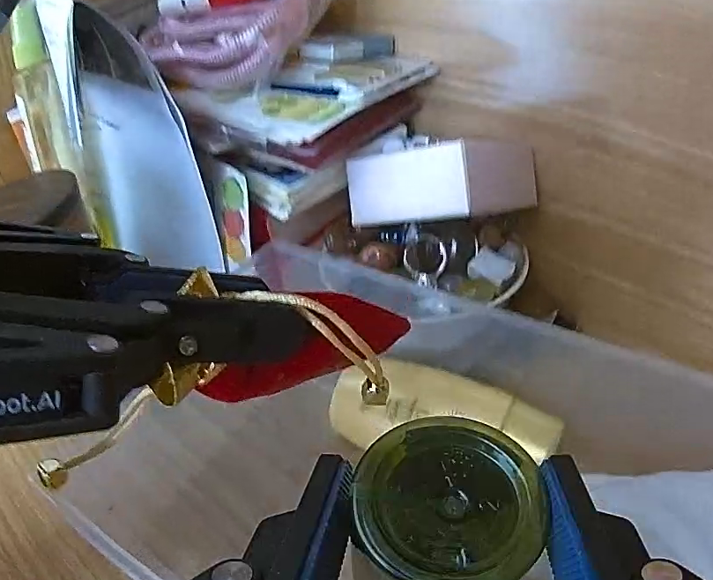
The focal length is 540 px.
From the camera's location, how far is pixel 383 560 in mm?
89

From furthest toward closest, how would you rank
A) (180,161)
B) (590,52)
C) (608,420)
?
(180,161)
(590,52)
(608,420)

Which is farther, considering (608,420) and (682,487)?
(608,420)

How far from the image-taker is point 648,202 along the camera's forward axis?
244mm

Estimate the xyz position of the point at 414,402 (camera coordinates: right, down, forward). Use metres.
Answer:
(0.025, 0.049, 0.232)

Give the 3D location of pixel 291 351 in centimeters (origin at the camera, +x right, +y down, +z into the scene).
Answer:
(-2.0, 1.8, 16.5)

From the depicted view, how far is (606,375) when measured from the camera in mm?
196

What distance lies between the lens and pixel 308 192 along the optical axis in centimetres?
26.9

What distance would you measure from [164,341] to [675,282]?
248 millimetres

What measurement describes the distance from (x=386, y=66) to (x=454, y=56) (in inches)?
1.56

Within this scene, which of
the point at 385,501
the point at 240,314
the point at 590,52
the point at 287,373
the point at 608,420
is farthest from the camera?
the point at 590,52

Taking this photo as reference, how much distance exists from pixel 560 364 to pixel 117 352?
167 mm

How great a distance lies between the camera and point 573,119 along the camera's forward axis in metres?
0.251

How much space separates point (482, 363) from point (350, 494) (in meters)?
0.144

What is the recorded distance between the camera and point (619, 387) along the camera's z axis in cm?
19.5

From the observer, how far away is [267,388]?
18.0cm

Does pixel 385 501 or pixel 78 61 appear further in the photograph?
pixel 78 61

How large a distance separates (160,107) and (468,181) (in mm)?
152

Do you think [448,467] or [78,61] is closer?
[448,467]

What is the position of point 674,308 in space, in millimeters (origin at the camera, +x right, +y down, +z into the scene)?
(171, 8, 258)

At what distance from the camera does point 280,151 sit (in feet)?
0.829

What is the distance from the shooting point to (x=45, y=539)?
221 mm

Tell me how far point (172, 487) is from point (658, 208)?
280 millimetres
